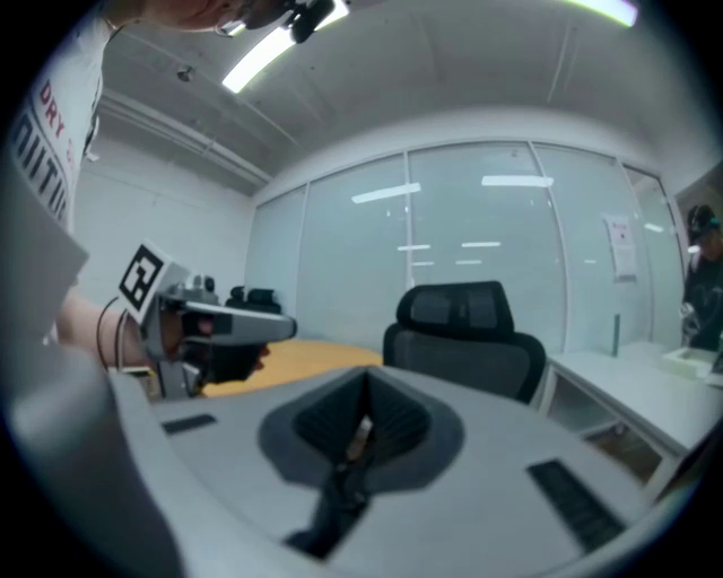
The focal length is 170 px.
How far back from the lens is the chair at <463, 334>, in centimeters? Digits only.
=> 44.1
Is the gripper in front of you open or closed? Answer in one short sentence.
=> The gripper looks closed or nearly closed.
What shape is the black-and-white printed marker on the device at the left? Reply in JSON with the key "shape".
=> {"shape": "square"}
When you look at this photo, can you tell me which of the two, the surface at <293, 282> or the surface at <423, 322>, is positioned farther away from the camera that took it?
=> surface at <293, 282>
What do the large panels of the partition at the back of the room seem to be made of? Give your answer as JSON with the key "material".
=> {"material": "frosted glass"}
